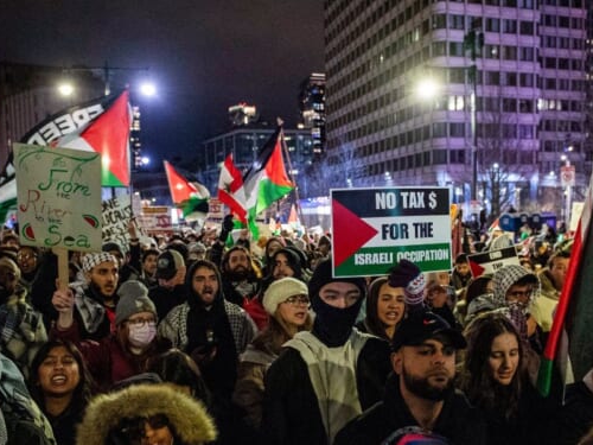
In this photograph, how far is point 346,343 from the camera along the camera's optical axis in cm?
358

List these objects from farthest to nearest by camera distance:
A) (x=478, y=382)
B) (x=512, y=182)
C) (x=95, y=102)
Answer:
(x=512, y=182) → (x=95, y=102) → (x=478, y=382)

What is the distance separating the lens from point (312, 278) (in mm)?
4081

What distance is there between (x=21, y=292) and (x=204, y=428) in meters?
3.34

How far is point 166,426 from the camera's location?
102 inches

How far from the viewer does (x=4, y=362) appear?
3251 millimetres

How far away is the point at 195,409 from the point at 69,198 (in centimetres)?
264

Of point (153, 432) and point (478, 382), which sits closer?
point (153, 432)

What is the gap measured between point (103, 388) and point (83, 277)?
2.37 m

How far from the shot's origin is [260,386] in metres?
3.70

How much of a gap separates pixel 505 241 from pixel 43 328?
5.86m

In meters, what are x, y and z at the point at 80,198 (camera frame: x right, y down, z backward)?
(-1.61, -0.18, -4.77)

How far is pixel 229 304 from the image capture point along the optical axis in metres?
5.12

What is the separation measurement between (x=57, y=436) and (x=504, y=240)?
641cm

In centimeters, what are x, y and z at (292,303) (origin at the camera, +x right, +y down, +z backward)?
(-3, 53, -419)

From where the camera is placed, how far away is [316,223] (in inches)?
1515

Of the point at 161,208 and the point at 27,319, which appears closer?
the point at 27,319

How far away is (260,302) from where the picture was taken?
621cm

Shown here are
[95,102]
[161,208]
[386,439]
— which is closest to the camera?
[386,439]

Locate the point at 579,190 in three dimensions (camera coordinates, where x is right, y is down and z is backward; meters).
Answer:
(28.35, -3.21, -62.57)

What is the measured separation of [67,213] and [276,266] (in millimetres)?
2475

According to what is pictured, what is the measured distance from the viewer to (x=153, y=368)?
348cm
